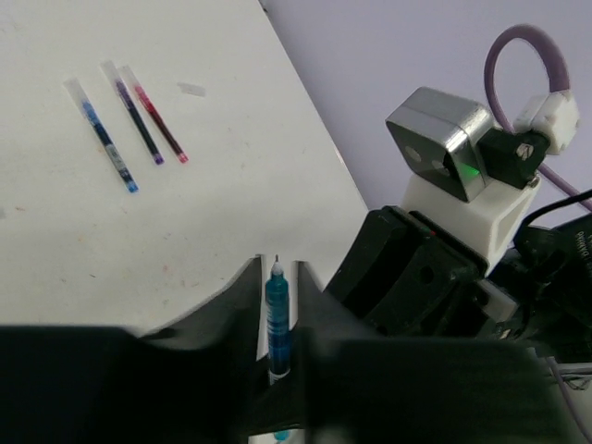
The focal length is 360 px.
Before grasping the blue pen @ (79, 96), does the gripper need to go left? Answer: yes
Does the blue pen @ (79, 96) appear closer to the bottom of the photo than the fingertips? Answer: no
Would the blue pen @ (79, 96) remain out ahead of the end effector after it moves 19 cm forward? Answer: yes
